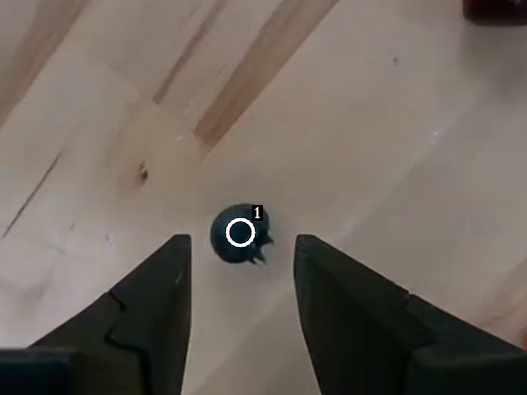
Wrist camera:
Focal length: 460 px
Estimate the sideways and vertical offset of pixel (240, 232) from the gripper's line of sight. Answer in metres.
0.002 m left / 0.005 m up.
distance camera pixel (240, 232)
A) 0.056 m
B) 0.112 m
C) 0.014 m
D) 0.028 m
B
